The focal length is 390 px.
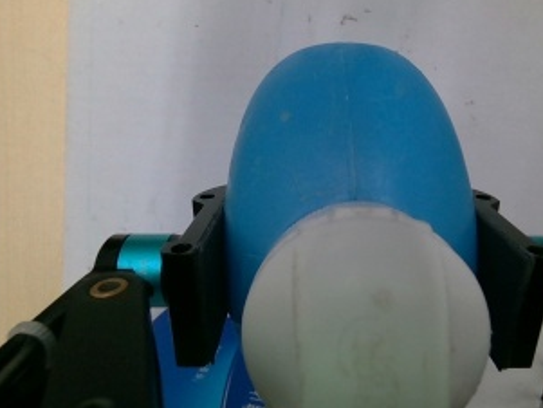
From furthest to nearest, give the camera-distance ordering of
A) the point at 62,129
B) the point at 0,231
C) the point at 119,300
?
the point at 0,231
the point at 62,129
the point at 119,300

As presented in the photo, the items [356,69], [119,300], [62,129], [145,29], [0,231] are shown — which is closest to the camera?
[119,300]

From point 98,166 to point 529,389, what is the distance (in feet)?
1.596

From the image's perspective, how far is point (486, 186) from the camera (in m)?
0.348

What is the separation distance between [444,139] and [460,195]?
0.045 ft

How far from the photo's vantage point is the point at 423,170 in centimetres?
8.2

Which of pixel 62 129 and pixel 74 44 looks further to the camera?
pixel 62 129

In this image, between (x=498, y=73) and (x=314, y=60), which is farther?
(x=498, y=73)

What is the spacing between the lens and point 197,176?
1.284 feet

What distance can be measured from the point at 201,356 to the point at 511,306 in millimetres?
66

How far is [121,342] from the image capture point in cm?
6.1

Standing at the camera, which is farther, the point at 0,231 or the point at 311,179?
the point at 0,231

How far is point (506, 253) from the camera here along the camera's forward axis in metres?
0.079

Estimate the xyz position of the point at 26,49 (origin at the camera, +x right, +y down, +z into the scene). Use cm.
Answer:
(-24.5, -15.5, 41.4)

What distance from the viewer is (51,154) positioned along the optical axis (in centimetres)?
42.9

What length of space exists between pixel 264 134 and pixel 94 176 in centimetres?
36.5

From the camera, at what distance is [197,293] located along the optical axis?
80mm

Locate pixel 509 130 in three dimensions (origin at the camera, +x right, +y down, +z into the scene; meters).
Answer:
(0.216, -0.067, 0.337)

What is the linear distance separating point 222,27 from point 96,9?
0.122m

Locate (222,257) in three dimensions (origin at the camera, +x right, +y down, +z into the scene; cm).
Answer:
(-1.1, 1.3, 9.4)

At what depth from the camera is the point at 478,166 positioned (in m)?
0.346

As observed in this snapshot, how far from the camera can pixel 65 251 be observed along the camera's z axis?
0.429 m

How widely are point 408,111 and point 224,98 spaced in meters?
0.308
